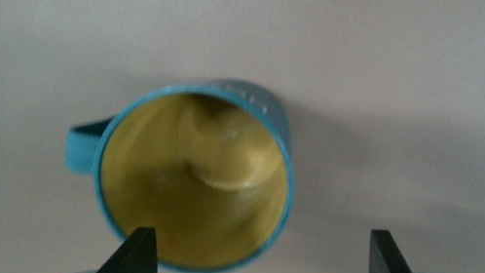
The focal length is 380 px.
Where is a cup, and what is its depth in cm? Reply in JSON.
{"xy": [190, 164], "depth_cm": 25.1}
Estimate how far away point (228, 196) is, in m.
0.24
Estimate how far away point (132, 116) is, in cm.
17.0
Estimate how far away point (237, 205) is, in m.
0.23
